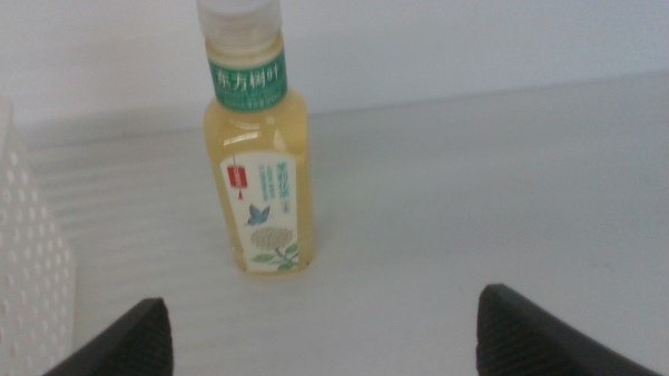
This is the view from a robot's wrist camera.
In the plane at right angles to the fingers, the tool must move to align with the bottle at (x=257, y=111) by 33 mm left and 16 mm up.
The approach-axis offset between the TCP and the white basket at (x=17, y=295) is 126 mm.
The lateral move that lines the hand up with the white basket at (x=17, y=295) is 156 mm left.
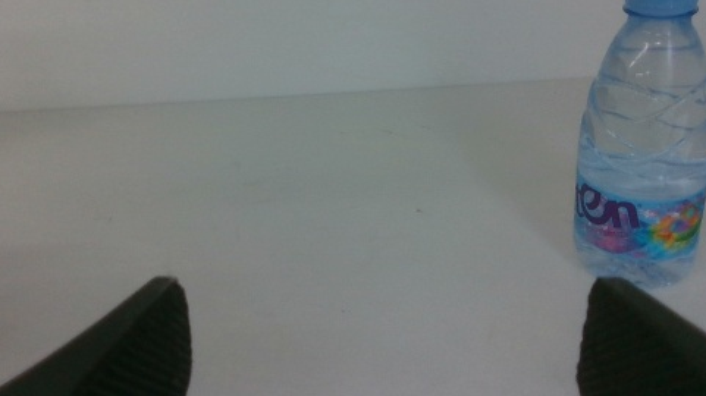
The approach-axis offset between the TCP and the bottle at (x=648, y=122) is 202 mm.
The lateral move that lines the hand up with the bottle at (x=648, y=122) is 134 mm right.
